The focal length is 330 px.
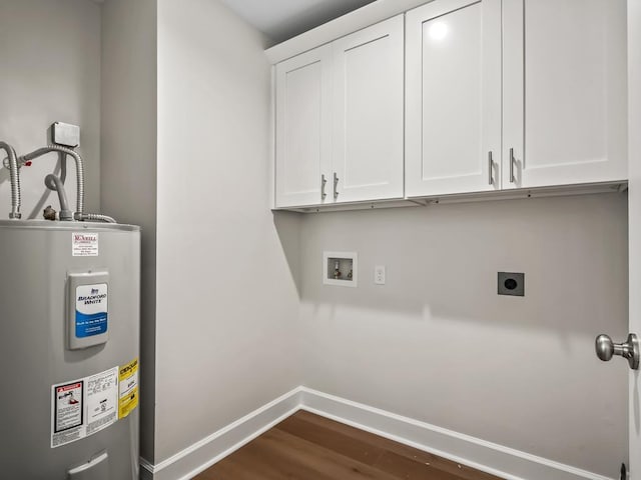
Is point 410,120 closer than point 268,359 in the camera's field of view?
Yes

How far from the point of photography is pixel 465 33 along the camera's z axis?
146 cm

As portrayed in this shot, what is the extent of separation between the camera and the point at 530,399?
1594mm

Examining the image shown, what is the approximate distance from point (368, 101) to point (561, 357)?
1536 mm

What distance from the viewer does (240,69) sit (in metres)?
1.91

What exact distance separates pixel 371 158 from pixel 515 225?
2.56 ft

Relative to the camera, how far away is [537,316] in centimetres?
158

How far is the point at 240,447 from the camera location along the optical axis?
1.87 metres

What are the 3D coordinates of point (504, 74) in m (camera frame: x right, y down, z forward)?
(0.76, -0.69, 1.38)

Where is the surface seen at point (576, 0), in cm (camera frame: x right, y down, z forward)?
(96, -90, 126)

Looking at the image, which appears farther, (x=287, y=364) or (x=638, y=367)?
(x=287, y=364)

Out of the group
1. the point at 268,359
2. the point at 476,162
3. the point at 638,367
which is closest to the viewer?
the point at 638,367

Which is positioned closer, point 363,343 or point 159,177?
point 159,177

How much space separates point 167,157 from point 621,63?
1839 millimetres

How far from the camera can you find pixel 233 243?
187 centimetres

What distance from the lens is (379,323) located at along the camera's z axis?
2.03m

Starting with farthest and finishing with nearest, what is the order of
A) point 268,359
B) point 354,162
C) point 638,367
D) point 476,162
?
point 268,359 > point 354,162 > point 476,162 > point 638,367

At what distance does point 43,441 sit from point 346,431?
1.49 metres

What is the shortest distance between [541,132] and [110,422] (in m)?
2.01

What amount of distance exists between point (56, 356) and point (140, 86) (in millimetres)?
1234

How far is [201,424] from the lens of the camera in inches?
66.9

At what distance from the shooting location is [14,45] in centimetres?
152

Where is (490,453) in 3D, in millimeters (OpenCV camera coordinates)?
(848, 1068, 1668)
